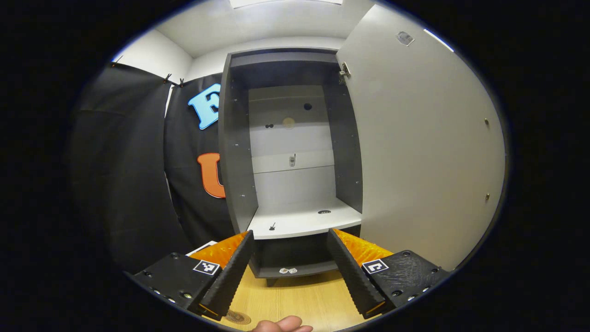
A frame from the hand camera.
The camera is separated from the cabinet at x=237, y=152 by 16.3 inches.
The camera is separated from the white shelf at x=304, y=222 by 16.8 inches.
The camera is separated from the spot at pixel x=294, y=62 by 13.4 inches.
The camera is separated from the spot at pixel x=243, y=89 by 19.7 inches.
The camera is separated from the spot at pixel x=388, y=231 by 10.0 inches.
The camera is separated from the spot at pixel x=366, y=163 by 13.8 inches.
